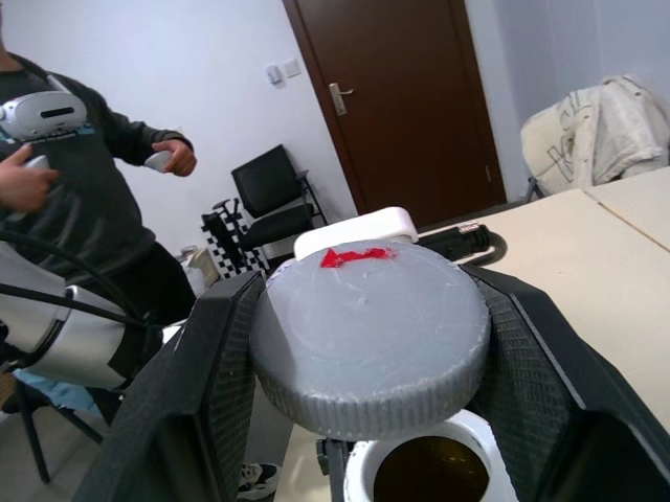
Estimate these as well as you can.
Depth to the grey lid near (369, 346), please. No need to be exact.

The camera is 7 centimetres from the grey lid near (369, 346).

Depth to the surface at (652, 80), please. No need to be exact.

The camera is 103 centimetres from the surface at (652, 80).

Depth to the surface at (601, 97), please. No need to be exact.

The camera is 109 centimetres from the surface at (601, 97).

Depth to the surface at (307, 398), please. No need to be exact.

The camera is 7 centimetres from the surface at (307, 398).

